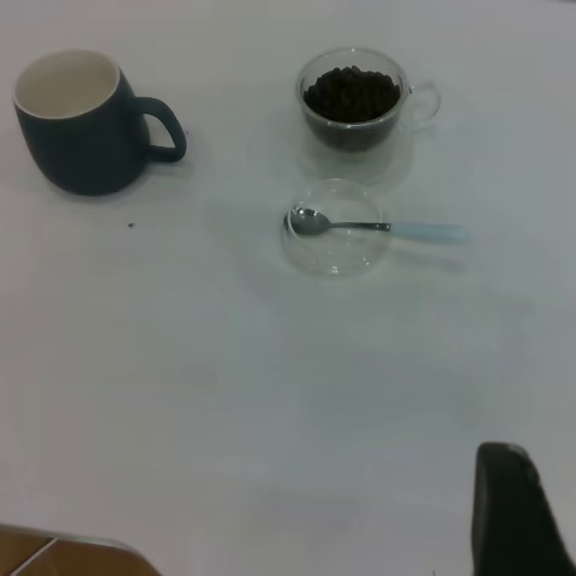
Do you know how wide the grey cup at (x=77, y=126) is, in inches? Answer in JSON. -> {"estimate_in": 3.6}
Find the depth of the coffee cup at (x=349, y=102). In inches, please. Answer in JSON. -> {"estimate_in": 21.9}
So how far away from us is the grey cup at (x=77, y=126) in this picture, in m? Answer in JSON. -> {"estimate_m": 0.532}
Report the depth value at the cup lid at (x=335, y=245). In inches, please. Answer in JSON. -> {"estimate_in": 22.0}
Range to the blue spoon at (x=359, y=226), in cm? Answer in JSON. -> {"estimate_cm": 56.7}
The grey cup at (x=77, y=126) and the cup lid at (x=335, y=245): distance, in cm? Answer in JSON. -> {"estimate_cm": 20.6}
